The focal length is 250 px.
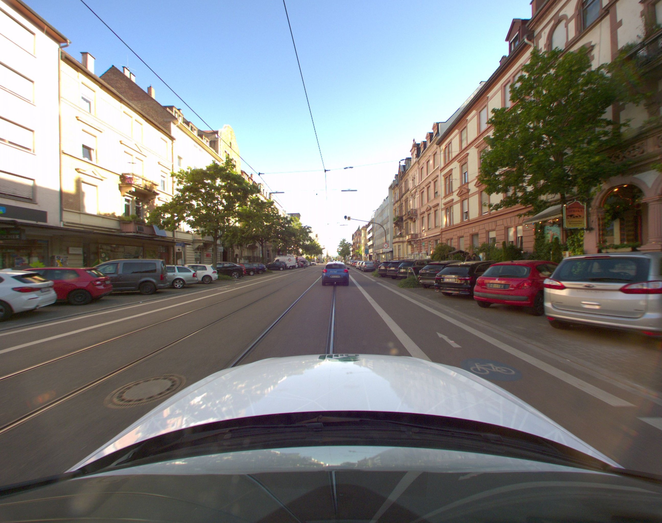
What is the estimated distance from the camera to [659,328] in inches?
155

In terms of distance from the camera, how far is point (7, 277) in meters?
7.16

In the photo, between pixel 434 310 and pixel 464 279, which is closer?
pixel 434 310

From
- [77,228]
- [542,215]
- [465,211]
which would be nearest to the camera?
[542,215]

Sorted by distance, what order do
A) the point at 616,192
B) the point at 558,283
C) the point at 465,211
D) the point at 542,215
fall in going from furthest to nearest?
the point at 465,211, the point at 542,215, the point at 616,192, the point at 558,283

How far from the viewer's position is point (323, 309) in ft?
25.6

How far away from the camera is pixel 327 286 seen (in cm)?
1491

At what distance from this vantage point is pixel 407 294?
463 inches

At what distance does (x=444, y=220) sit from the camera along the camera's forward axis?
28.9m

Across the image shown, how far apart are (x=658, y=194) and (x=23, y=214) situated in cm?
2632

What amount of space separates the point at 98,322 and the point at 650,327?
1177 centimetres

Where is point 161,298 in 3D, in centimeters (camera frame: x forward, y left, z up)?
(1196, 839, -181)

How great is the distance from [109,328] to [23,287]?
406 cm

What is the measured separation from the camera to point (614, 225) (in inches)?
433

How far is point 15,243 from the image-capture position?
15.4 m

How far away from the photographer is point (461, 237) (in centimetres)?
2543

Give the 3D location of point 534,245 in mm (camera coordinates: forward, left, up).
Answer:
(15739, -12620, 906)

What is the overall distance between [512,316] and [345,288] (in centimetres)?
849

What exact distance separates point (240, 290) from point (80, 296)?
6.15 metres

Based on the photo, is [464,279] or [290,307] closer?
[290,307]

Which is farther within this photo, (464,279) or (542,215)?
(542,215)

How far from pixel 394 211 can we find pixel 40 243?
164 ft

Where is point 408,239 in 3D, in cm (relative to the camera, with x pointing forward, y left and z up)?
(3952, -1154, 321)
